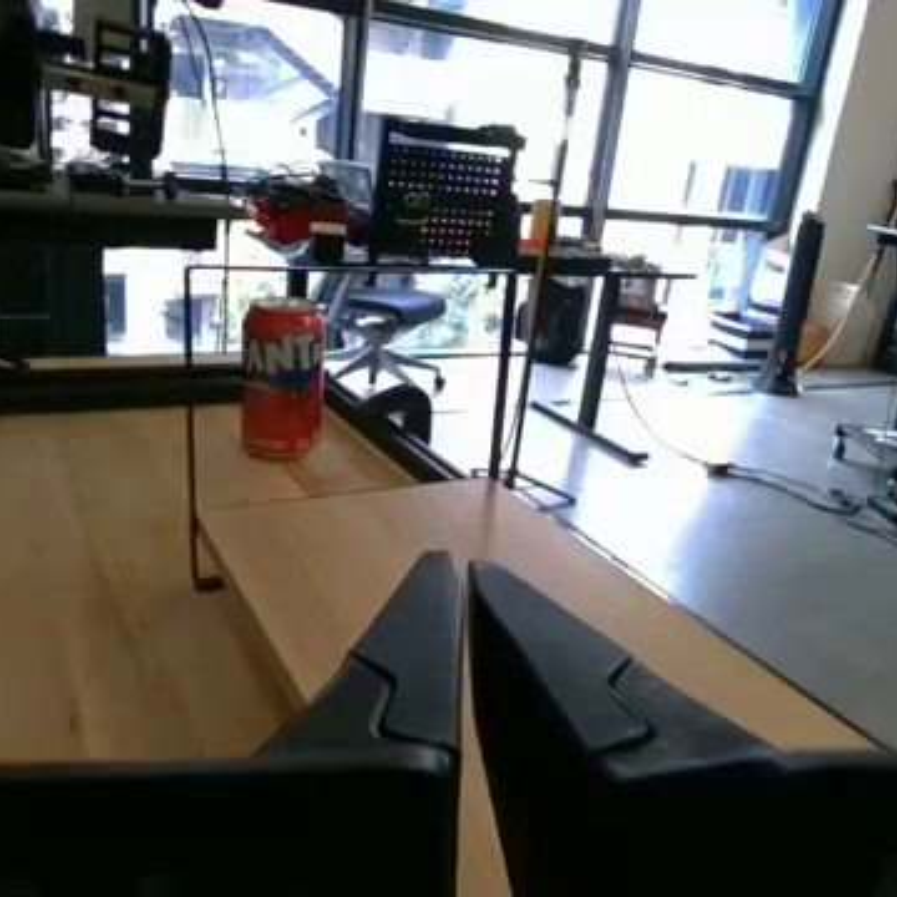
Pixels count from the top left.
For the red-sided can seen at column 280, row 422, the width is 0.060m.
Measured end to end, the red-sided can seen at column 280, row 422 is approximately 0.124m.
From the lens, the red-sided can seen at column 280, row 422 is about 0.638m away.
